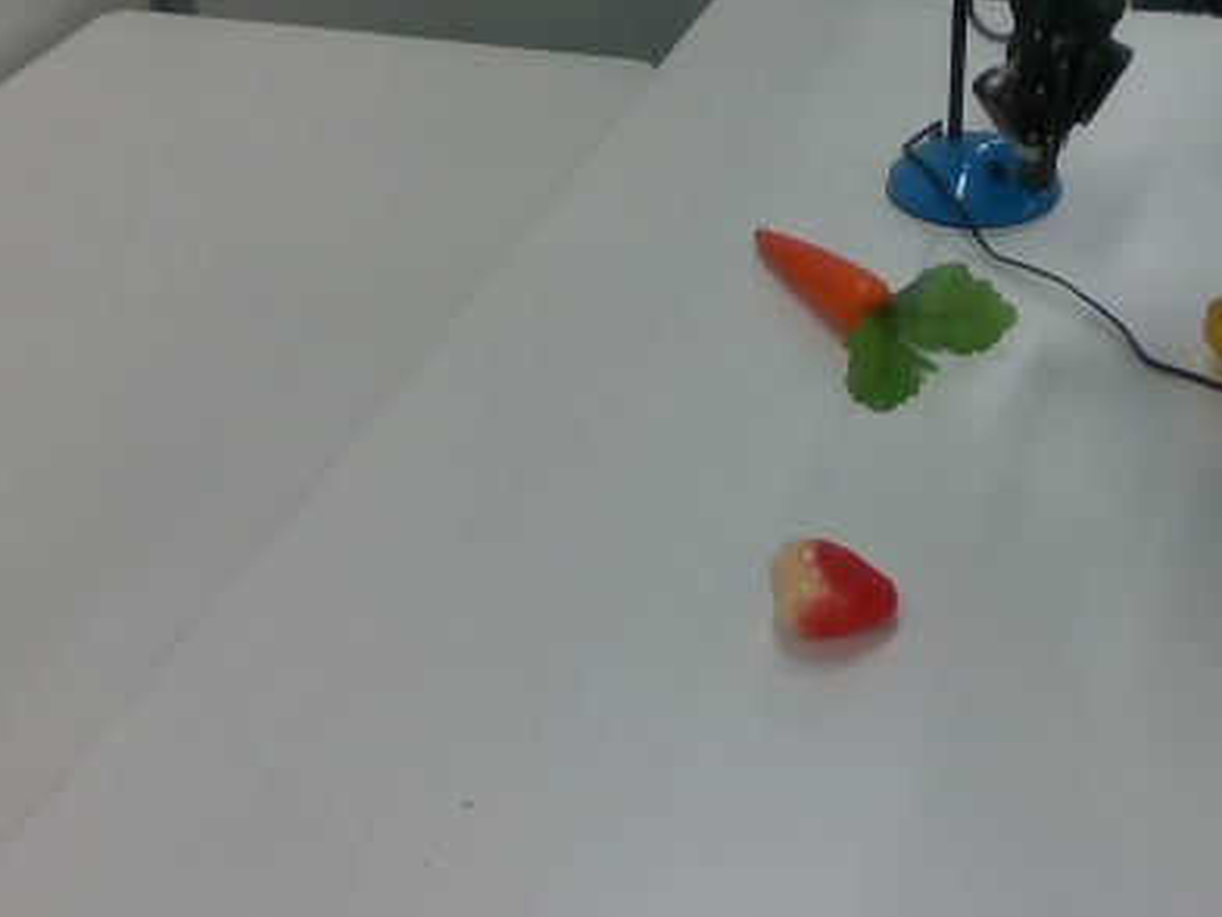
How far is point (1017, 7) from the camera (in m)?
1.196
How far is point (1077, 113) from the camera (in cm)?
126.8
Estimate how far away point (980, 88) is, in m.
1.213
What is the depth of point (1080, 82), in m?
1.237
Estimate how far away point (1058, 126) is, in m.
1.261
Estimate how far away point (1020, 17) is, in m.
1.195
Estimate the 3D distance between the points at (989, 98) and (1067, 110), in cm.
6.9
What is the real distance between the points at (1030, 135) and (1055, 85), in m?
0.037
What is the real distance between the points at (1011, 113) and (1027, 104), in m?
0.035
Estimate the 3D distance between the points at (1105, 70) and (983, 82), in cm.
10.3
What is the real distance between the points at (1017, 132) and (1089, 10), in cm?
9.3
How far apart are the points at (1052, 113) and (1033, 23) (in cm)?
6.9
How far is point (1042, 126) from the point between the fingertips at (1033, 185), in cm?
5.8
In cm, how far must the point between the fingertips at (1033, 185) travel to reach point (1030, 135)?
6.0
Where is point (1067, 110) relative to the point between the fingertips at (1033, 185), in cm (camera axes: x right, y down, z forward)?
1.6, -4.2, -4.3
